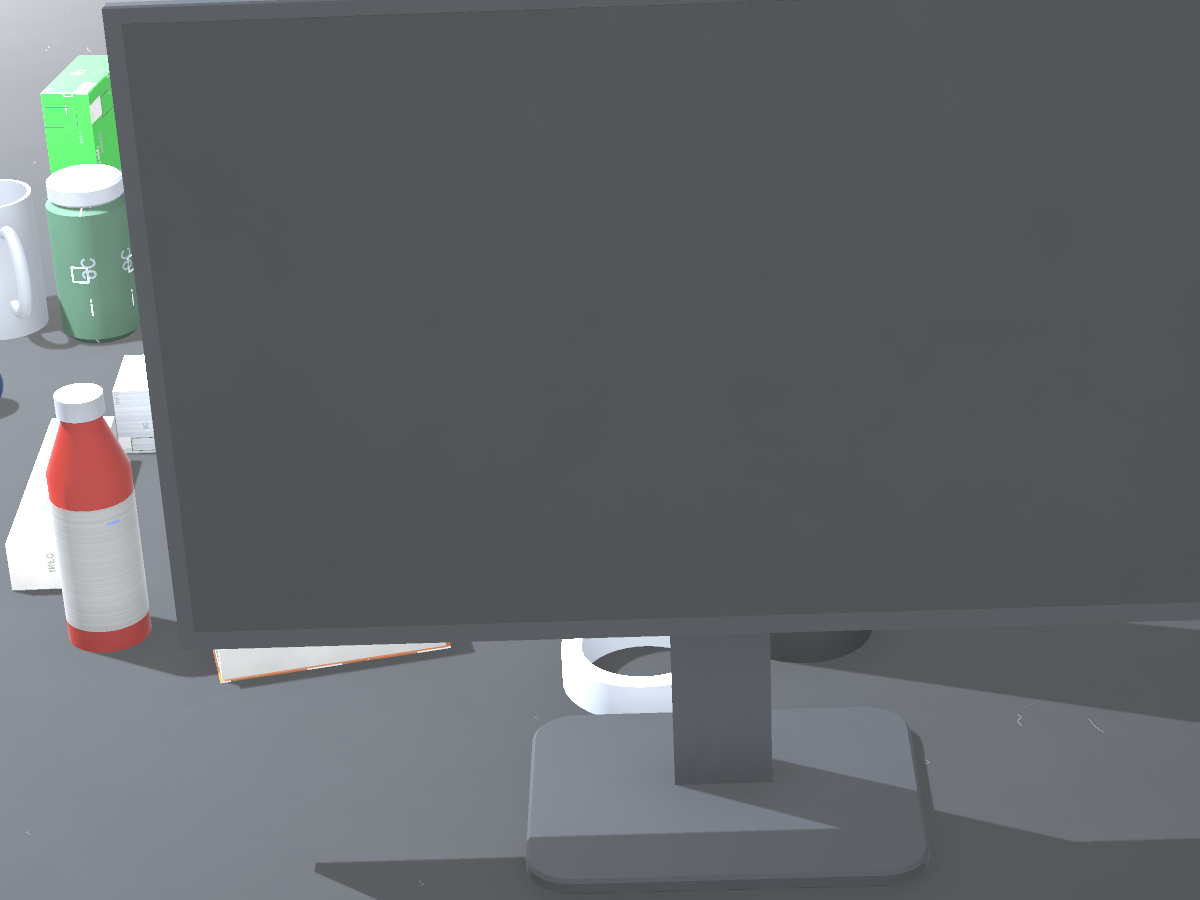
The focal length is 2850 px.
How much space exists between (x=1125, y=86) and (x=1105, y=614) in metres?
0.302

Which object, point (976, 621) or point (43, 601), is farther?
point (43, 601)

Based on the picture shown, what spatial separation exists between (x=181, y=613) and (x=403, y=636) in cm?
12.1

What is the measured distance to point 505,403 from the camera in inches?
58.71

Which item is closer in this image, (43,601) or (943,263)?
(943,263)

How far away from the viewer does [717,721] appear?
1589 millimetres

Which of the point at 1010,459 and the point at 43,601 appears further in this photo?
the point at 43,601

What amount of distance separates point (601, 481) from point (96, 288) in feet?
2.596

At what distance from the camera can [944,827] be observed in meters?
1.578

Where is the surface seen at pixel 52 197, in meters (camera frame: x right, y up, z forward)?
(-0.417, 0.192, 2.166)

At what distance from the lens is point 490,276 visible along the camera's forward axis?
57.44 inches

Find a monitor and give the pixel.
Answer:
(671, 362)

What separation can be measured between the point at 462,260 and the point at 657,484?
163 mm

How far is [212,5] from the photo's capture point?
1.396 meters

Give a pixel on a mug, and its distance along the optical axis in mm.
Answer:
(19, 264), 2169 mm

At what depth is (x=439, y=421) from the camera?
1.496 metres

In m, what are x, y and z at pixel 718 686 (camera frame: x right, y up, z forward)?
(0.066, -0.131, 1.579)

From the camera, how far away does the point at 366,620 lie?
5.088 feet

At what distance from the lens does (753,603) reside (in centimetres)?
154.4
